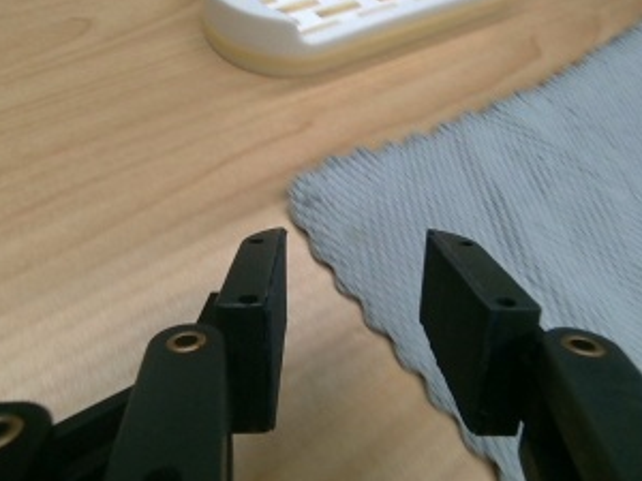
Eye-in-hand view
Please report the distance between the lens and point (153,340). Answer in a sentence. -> The depth is 2.7 in.
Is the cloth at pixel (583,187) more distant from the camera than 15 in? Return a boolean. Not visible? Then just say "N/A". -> False.
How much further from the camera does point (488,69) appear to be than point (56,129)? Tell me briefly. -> About 2.1 in.
